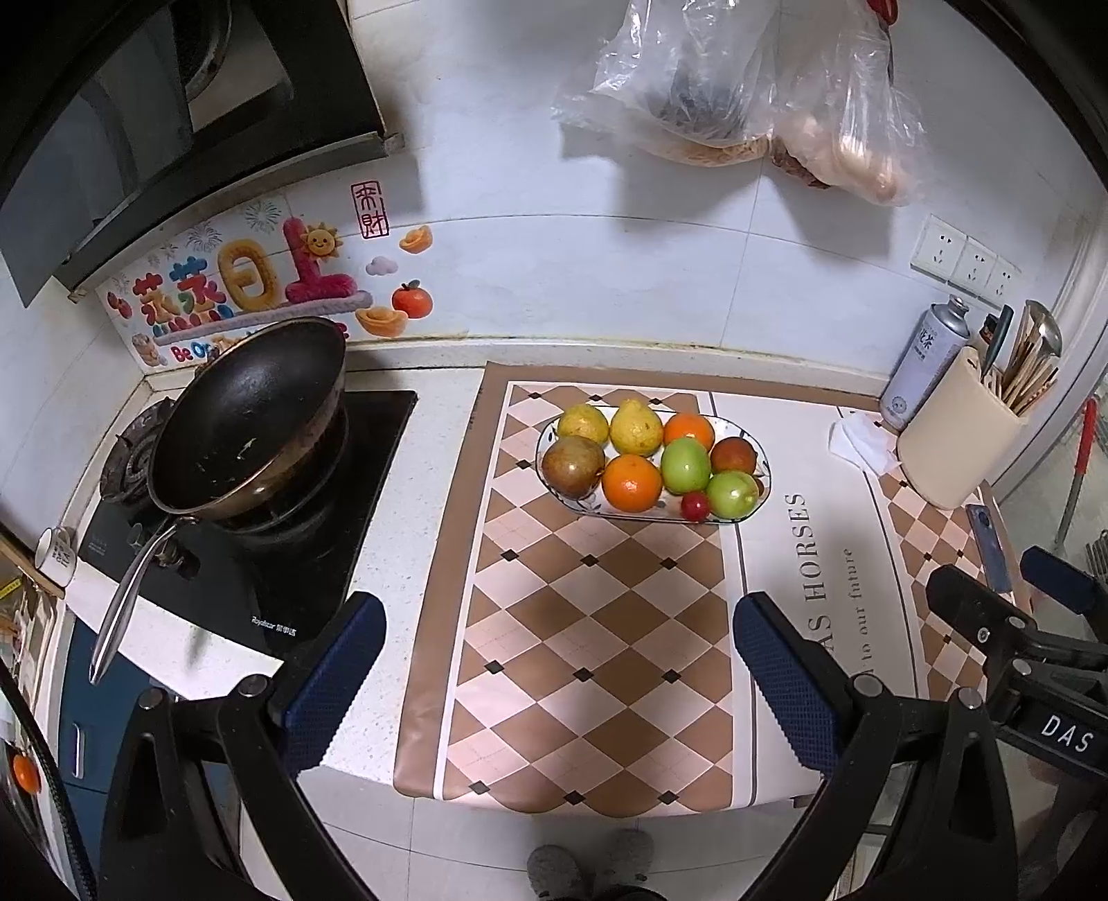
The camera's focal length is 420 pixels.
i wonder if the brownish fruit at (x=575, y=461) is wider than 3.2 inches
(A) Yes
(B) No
B
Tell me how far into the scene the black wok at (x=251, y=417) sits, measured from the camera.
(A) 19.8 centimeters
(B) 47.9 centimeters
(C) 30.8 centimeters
B
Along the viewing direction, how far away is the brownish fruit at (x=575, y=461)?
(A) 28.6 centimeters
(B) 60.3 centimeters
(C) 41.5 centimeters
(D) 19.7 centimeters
C
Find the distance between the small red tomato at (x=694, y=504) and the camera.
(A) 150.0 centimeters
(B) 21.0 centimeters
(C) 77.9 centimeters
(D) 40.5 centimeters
D
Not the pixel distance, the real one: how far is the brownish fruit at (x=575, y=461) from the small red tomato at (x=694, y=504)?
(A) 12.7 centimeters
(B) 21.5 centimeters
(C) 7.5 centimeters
A
